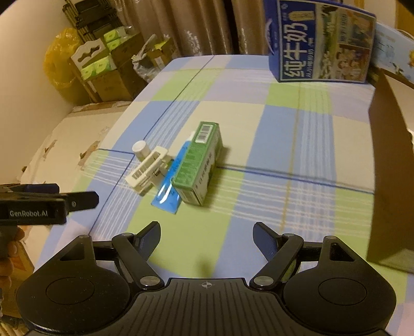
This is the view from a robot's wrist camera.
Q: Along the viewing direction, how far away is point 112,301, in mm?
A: 44
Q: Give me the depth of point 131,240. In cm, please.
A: 9.2
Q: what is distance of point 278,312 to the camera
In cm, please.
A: 4.2
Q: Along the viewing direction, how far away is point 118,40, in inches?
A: 40.1
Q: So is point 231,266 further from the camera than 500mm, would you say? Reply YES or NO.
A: NO.
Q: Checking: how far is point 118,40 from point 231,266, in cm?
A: 149.7
